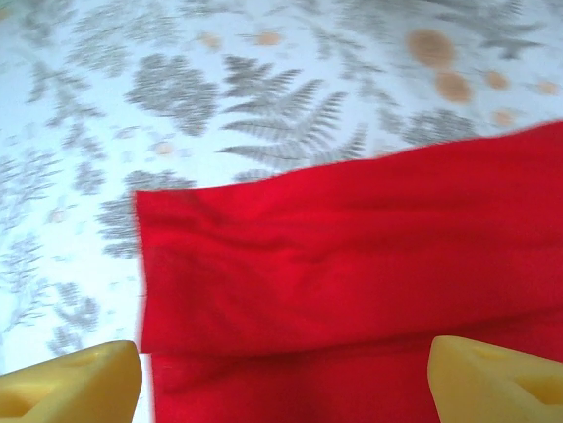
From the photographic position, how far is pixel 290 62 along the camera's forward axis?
28.2 centimetres

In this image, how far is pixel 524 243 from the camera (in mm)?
230

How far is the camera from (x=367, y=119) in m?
0.268

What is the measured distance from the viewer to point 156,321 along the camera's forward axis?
0.647ft

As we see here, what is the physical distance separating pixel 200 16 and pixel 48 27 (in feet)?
0.356

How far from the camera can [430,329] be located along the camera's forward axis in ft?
0.679

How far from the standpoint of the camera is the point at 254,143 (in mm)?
250

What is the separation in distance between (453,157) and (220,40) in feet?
0.610

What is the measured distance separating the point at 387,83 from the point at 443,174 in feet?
0.281

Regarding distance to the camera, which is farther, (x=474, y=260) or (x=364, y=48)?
(x=364, y=48)

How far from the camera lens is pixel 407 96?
0.282m

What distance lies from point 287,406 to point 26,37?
0.963 ft

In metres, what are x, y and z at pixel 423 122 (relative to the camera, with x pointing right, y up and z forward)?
(0.102, 0.064, 0.273)

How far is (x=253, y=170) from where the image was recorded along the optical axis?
0.242m

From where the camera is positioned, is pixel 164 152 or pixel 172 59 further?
pixel 172 59

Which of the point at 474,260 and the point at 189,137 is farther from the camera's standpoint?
the point at 189,137

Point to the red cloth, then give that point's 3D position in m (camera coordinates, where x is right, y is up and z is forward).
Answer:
(376, 271), at (0.053, -0.034, 0.215)

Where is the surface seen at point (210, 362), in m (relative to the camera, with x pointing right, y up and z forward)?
(-0.035, -0.075, 0.191)
